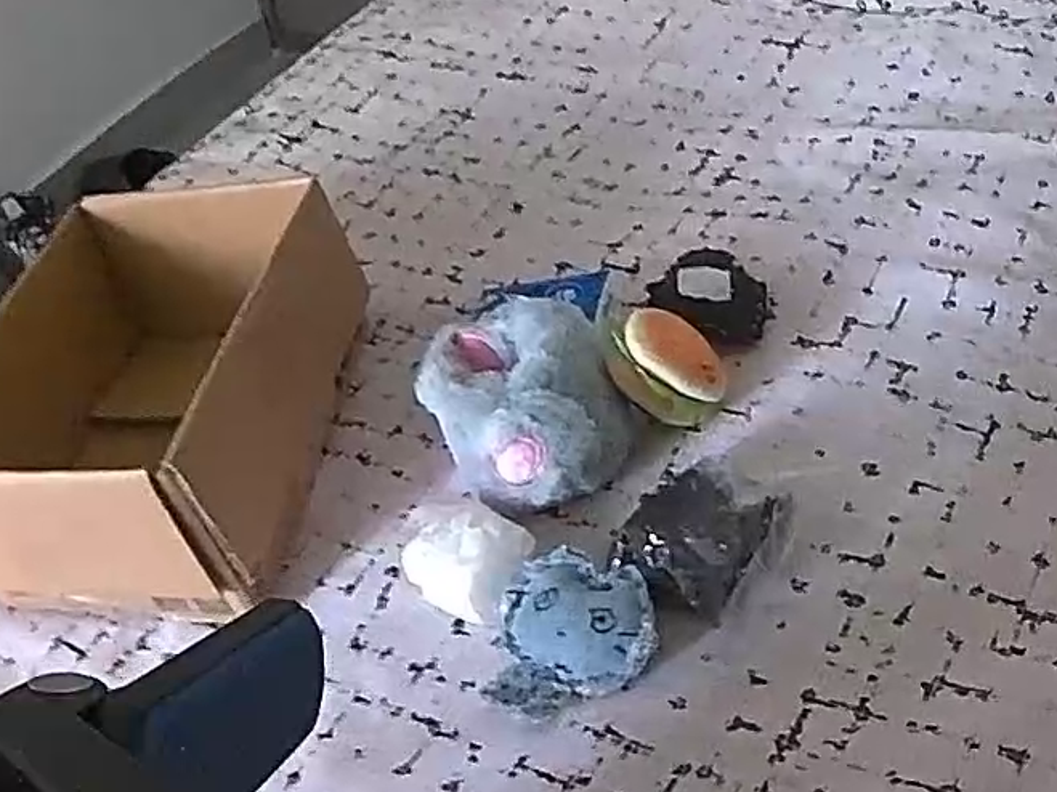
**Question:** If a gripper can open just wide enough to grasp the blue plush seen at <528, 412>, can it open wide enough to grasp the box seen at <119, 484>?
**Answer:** No

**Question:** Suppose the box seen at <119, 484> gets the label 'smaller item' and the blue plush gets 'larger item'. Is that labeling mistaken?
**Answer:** Yes

